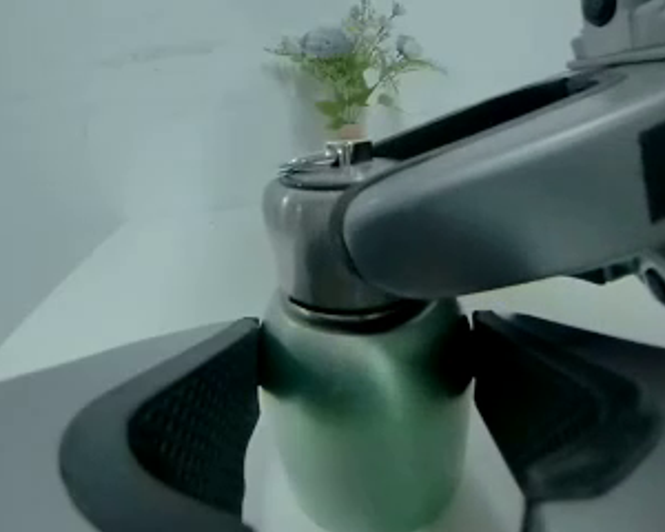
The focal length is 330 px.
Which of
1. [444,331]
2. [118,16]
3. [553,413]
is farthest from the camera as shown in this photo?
[118,16]

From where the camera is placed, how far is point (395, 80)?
524 mm

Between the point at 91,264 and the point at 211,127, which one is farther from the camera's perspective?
the point at 211,127

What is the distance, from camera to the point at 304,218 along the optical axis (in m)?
0.089

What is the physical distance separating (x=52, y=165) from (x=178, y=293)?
0.403 m

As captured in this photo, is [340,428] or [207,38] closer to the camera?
[340,428]

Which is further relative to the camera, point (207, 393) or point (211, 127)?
point (211, 127)

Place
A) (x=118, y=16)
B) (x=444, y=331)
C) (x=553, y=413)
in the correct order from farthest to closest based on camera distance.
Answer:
(x=118, y=16) > (x=444, y=331) > (x=553, y=413)

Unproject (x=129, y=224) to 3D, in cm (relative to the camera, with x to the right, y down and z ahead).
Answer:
(-34.6, -5.3, 53.3)

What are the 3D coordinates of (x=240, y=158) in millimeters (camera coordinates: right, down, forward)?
(-161, -178, 547)

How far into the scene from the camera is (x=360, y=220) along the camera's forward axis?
67mm

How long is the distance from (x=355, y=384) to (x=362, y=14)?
1.506ft

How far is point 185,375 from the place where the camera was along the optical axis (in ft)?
0.276

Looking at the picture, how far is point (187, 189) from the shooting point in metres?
0.551

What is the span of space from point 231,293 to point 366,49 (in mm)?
361

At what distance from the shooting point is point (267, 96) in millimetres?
509

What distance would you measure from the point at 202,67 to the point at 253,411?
0.538 m

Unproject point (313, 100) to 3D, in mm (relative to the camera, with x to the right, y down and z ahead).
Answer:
(-36, -282, 529)

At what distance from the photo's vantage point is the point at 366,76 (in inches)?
17.43

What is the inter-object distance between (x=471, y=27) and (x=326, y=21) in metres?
0.311

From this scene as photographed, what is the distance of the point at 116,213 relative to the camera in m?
0.542

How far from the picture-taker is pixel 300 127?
544 millimetres

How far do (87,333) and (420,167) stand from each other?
12.97 inches
